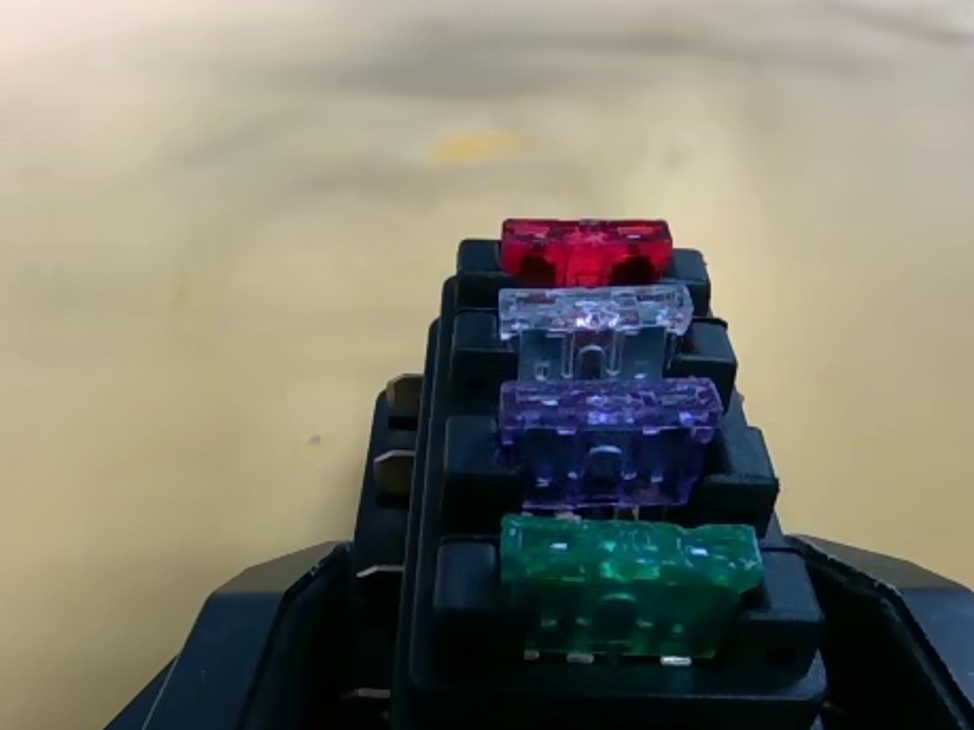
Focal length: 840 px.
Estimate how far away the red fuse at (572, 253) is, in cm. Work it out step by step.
True size: about 2.1 cm
Edge pixels: (501, 253), (671, 253)
Size in pixels = 671 - 501 = 170 px
Distance from the camera = focal length * true size / size in pixels = 840 * 2.1 / 170 = 10.4 cm
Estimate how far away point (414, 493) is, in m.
0.09
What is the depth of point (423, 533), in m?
0.08
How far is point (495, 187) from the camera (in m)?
0.18
